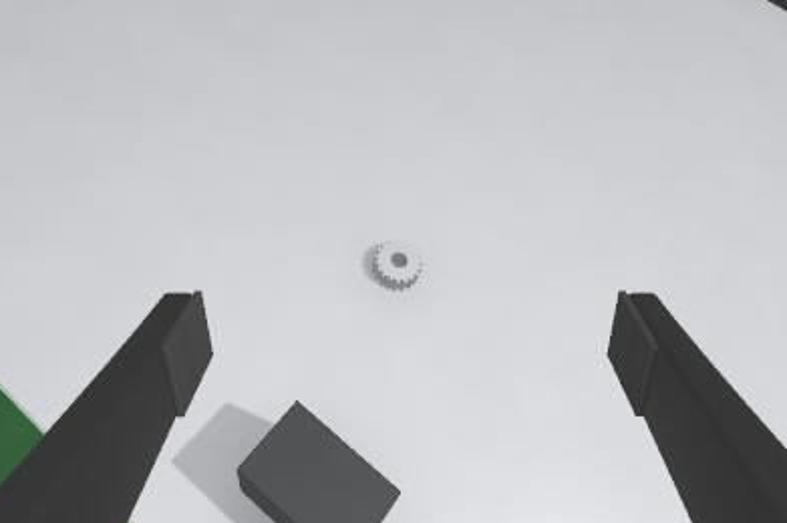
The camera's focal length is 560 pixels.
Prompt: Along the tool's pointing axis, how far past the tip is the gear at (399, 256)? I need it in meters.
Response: About 0.272 meters

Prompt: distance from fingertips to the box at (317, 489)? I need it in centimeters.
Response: About 19.6 centimeters

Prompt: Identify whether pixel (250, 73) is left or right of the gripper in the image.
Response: Left

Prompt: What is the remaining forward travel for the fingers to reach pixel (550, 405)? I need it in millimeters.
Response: About 200 millimeters

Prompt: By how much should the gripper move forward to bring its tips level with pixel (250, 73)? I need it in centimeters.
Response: About 42.1 centimeters

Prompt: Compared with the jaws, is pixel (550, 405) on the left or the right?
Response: Right

